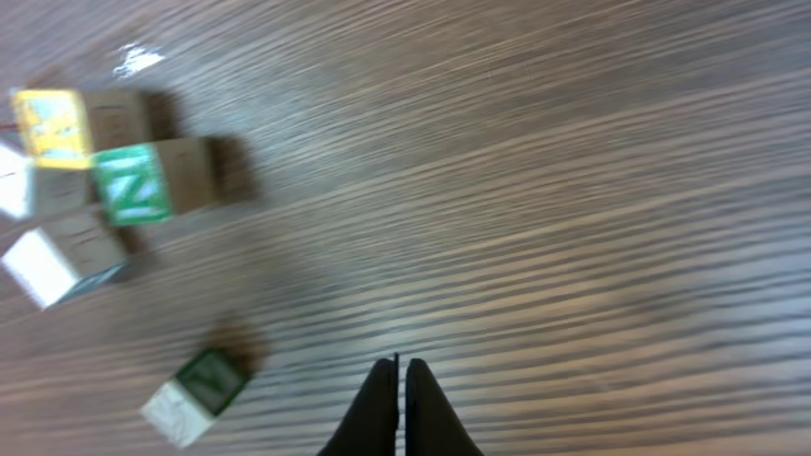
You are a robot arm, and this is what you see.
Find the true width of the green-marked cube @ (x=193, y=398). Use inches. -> About 1.1 in, judging by the image.
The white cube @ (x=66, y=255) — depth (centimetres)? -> It's roughly 18.5 cm from the lens.
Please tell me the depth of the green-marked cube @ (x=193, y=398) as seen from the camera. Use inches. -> I'd say 7.4 in.
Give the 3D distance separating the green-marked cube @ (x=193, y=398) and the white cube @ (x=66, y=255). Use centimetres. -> About 8.7 cm.
